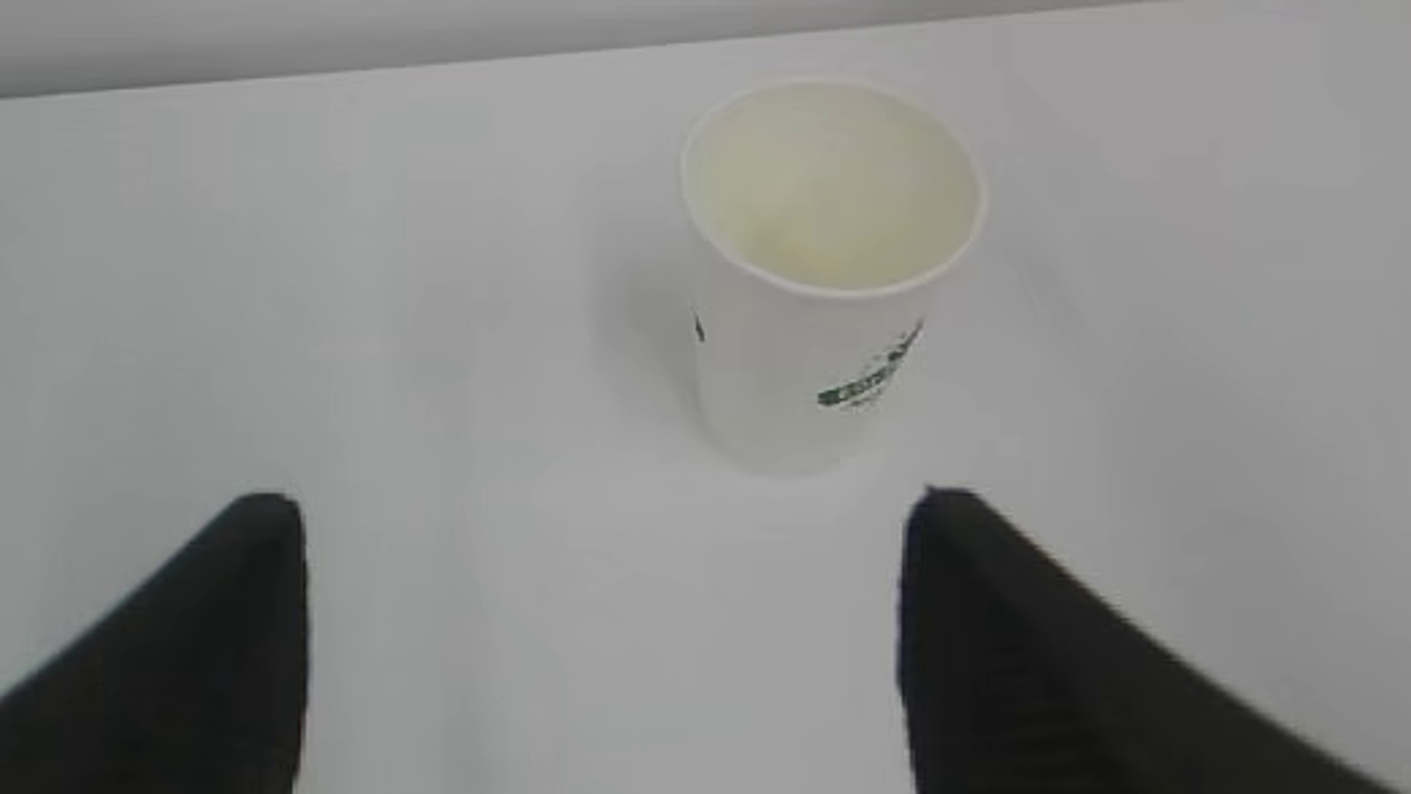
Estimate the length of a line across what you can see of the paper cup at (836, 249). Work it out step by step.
Actual size: about 12.0 cm
Edge pixels: (823, 82), (853, 449)
Size in pixels = sqrt((853 - 823)^2 + (449 - 82)^2) = 368 px
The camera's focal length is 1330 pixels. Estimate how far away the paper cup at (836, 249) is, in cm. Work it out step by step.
Depth = focal length * actual size / size in pixels = 1330 * 12.0 / 368 = 43.4 cm
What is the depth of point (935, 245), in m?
0.383
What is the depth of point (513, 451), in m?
0.451
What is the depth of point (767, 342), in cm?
37.5
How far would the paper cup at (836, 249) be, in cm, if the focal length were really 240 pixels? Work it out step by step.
Depth = focal length * actual size / size in pixels = 240 * 12.0 / 368 = 7.8 cm
